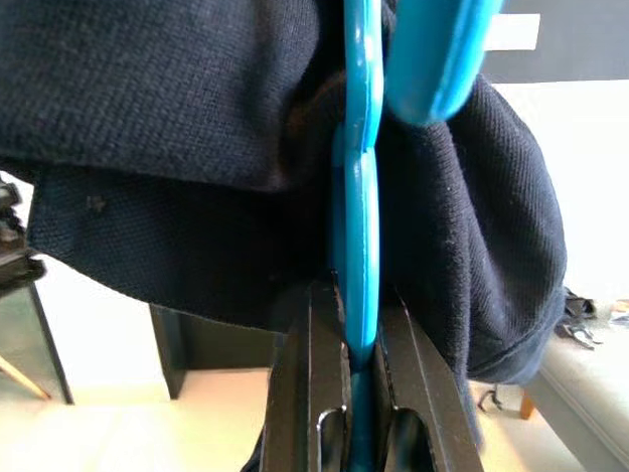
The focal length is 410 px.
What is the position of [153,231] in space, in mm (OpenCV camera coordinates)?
(-38, -1, 95)

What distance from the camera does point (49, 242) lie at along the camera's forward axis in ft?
0.293

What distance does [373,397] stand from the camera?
73 millimetres

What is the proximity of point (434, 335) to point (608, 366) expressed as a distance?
1.070 meters

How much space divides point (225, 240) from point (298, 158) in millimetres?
32

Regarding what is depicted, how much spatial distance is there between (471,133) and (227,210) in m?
0.062

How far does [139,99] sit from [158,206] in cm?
3.5

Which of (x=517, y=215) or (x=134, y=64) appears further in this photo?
(x=517, y=215)

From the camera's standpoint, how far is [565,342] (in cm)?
95.2

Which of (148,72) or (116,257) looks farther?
(116,257)

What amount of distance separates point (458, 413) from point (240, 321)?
0.065 metres

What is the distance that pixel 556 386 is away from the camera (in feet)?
3.038

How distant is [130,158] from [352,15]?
0.043 m

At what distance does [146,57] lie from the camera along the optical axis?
64 millimetres

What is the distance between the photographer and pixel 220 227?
10.0 centimetres

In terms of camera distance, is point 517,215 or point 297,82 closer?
point 297,82

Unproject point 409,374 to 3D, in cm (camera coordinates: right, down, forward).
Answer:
(1.6, 2.3, 6.9)

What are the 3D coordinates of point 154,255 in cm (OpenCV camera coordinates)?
(-3.8, 0.4, 9.6)

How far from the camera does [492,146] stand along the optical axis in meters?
0.100

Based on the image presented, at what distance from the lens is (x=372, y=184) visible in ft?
0.227

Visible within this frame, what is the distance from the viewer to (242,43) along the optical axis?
75mm
